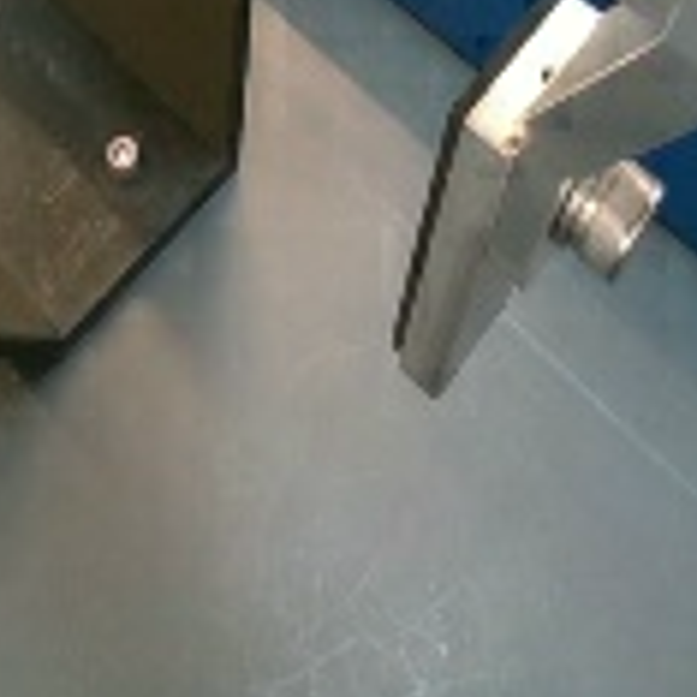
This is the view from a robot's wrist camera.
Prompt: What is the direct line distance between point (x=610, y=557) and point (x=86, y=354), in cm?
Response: 15.0 centimeters

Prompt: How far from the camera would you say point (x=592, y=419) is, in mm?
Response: 285 millimeters

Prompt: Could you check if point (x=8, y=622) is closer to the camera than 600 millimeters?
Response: Yep

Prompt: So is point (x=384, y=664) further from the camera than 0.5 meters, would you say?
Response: Nope

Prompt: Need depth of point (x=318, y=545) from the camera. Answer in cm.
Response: 25.4 centimeters

